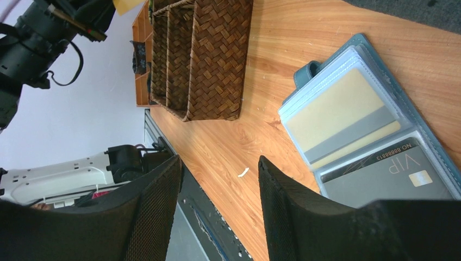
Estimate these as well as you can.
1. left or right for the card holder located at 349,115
Right.
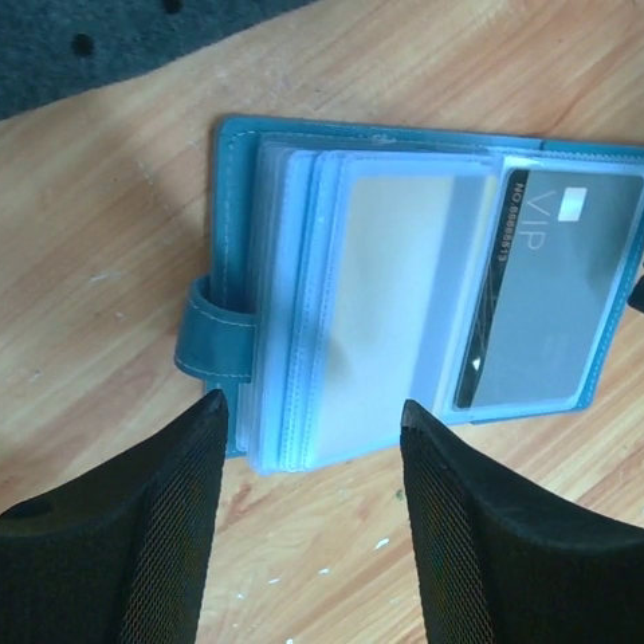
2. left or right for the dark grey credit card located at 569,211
Right.
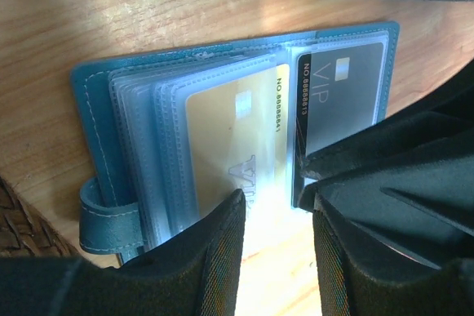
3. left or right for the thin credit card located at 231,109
Left.
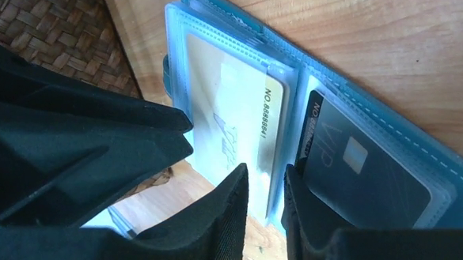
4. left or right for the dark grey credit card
Right.
